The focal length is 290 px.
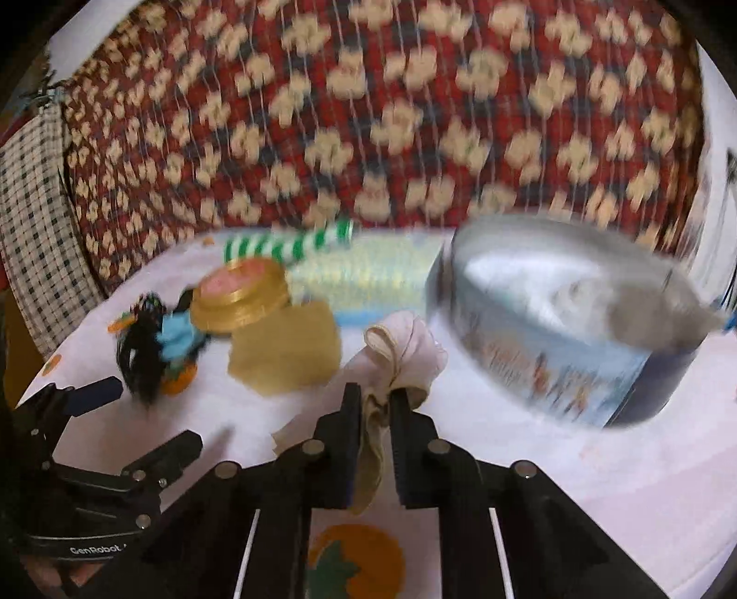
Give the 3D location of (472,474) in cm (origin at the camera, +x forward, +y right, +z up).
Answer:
(6.0, 2.7, -4.5)

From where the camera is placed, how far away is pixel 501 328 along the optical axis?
0.16m

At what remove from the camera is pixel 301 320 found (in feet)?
0.68

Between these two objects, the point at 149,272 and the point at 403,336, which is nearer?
the point at 403,336

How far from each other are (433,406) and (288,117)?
0.44 meters

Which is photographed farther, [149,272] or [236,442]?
[149,272]

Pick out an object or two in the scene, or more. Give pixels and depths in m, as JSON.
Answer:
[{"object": "white tabletop", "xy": [588, 478], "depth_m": 0.106}, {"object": "pale beige sock", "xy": [406, 351], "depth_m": 0.126}, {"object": "round tin", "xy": [571, 336], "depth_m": 0.121}, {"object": "red patterned blanket", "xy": [369, 115], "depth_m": 0.346}]

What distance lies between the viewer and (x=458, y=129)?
1.097 ft

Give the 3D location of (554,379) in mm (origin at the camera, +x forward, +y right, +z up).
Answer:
(136, 109, -45)

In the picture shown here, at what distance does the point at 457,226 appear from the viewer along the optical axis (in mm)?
441

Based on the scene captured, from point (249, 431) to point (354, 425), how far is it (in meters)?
0.13

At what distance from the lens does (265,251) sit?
1.138 feet

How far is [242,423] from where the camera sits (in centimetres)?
17.9

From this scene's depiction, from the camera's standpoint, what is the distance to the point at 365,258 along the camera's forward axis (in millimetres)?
253

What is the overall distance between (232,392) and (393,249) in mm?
191

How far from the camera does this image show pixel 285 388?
198mm

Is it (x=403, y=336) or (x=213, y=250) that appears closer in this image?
(x=403, y=336)

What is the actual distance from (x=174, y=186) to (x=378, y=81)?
18.22 inches
